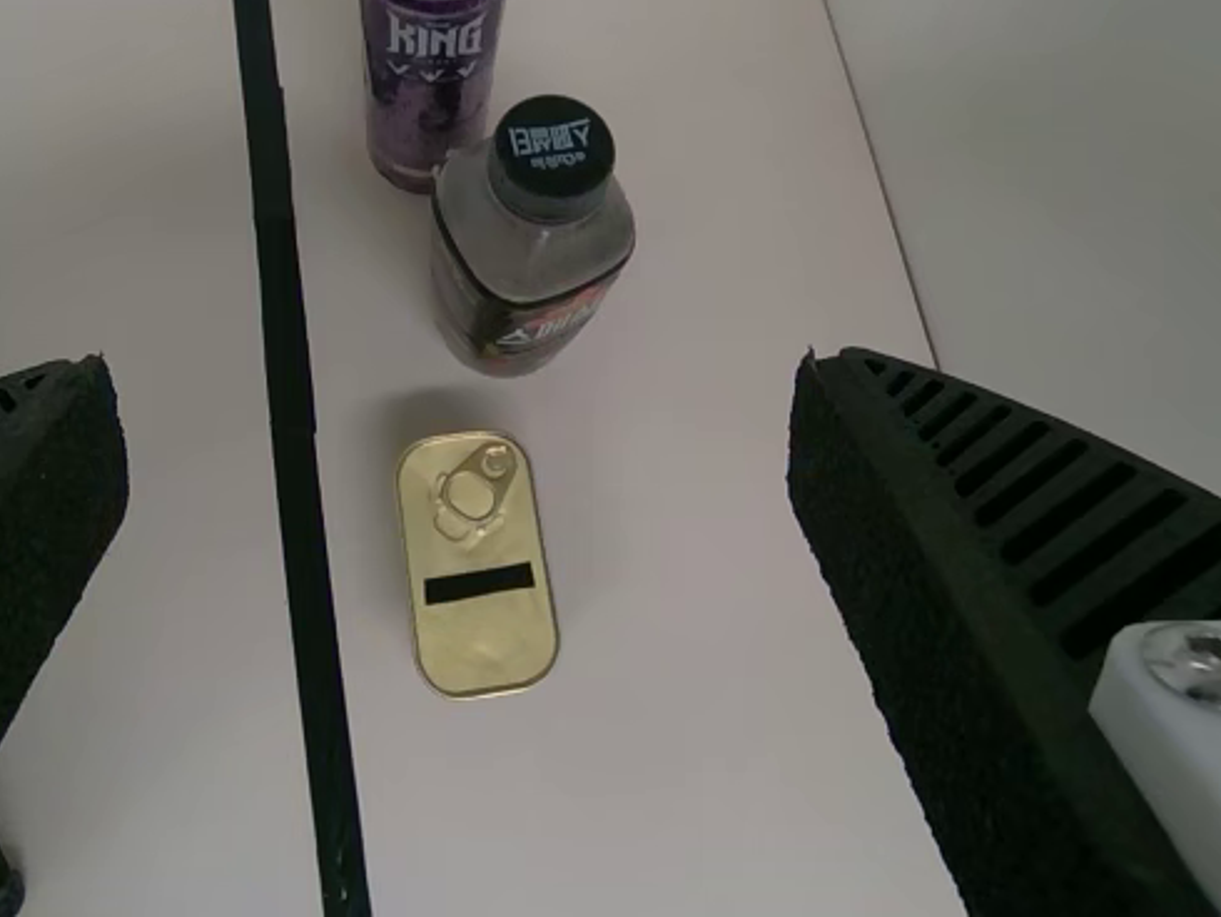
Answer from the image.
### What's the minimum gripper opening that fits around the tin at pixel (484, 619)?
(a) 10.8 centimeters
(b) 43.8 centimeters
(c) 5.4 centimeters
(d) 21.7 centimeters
c

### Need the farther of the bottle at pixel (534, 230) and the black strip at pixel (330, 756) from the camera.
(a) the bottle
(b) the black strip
b

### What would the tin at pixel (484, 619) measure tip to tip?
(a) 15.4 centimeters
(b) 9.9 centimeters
b

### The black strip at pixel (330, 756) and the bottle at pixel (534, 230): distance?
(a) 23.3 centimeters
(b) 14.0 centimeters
a

